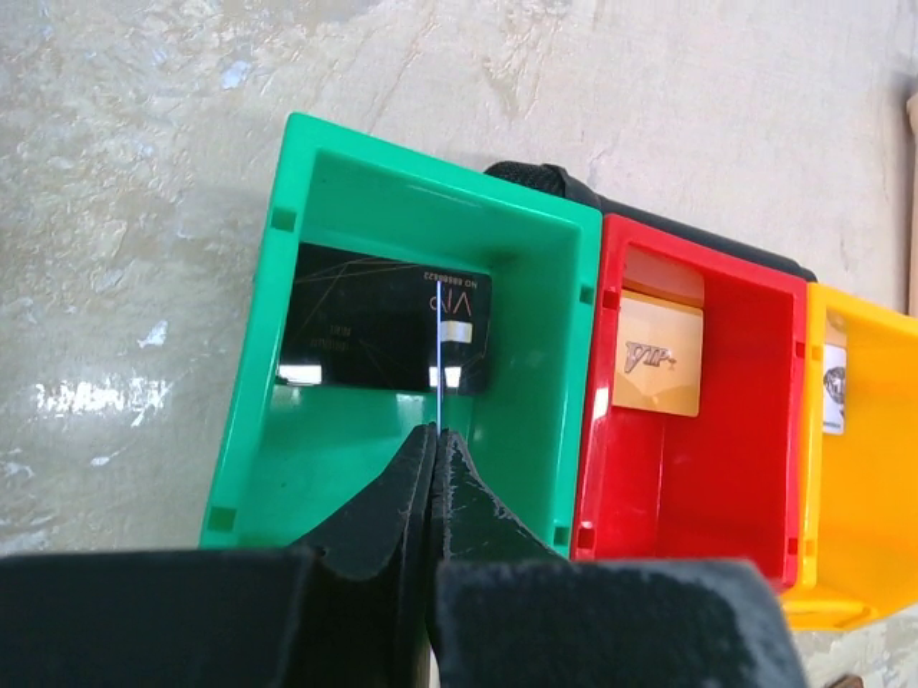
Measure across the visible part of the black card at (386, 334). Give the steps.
Real span ≈ 5.3 cm
Endpoints: (377, 389), (400, 263)
Apparent span = sqrt((400 - 377)^2 + (389 - 263)^2) = 128 px
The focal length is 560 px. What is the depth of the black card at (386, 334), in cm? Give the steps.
Distance = focal length * real span / apparent span = 560 * 5.3 / 128 = 23.2 cm
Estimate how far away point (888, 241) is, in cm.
42.7
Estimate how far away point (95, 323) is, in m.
0.21
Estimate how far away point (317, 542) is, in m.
0.08
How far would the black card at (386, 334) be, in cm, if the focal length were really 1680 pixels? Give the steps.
Distance = focal length * real span / apparent span = 1680 * 5.3 / 128 = 69.6 cm
